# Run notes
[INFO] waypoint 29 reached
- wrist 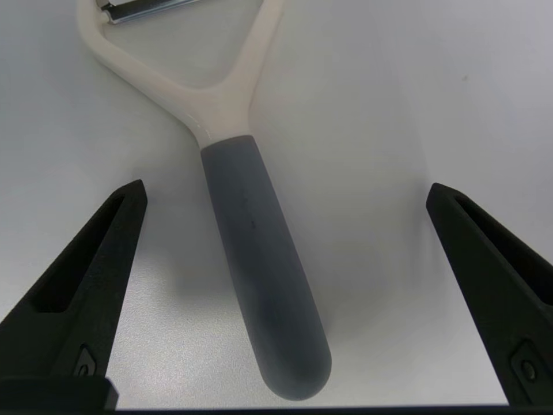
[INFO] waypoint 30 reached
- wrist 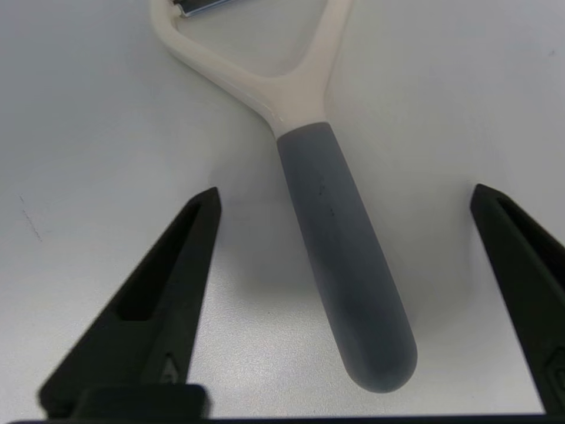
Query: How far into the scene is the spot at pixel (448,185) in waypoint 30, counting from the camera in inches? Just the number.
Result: 4.9
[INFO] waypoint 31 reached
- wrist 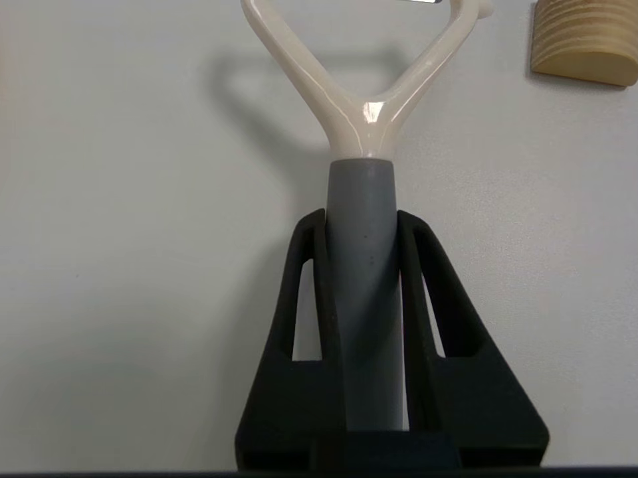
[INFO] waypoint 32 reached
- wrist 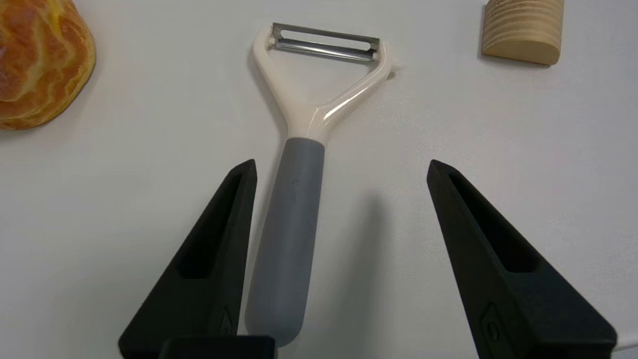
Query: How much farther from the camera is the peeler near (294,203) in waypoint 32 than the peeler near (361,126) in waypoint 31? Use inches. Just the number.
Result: 1.0
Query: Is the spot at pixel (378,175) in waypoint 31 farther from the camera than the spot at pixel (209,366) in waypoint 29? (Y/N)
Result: N
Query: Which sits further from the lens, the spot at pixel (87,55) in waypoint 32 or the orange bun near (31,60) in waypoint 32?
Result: spot at pixel (87,55) in waypoint 32
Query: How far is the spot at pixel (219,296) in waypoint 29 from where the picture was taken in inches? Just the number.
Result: 5.1
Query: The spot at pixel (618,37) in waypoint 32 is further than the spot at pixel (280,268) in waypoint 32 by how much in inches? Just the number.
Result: 1.6
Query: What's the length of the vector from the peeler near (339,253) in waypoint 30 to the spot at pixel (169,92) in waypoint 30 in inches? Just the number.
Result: 3.0
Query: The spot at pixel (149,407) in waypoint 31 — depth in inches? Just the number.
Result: 5.3
